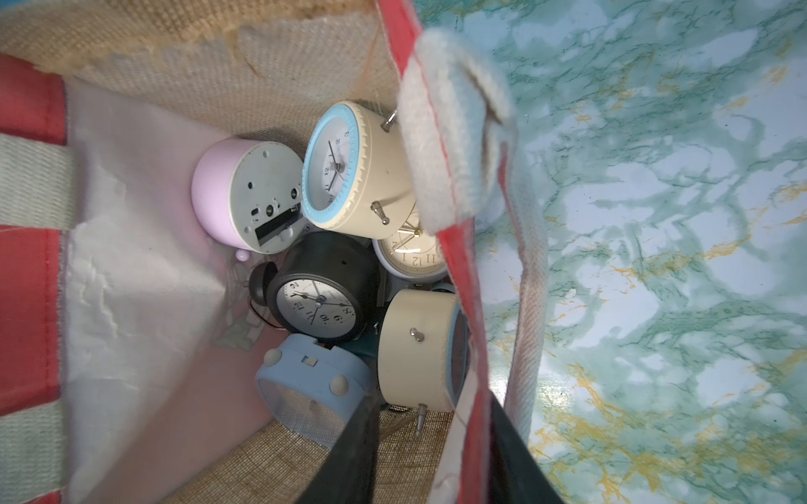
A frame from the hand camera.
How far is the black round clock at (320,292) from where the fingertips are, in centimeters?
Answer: 15.0 centimeters
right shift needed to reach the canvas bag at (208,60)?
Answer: nope
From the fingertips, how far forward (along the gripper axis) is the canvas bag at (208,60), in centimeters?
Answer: 8.2 centimeters
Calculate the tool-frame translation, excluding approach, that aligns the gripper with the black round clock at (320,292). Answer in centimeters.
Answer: 7.5 centimeters to the left and 4.2 centimeters down
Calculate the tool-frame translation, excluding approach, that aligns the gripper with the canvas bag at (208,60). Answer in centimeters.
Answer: 9.2 centimeters to the left and 10.2 centimeters up
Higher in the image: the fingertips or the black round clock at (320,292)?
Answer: the black round clock at (320,292)
